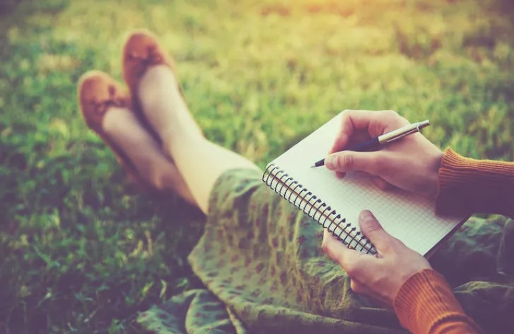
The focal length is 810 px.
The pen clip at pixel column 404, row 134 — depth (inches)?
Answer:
32.7 inches.
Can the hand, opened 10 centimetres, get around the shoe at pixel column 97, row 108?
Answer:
Yes.
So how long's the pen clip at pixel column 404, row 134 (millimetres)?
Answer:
37 millimetres.
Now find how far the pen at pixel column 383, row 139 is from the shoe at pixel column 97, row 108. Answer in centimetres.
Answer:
55.4 centimetres.
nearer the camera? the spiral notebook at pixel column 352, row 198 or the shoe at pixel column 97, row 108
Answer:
The spiral notebook.
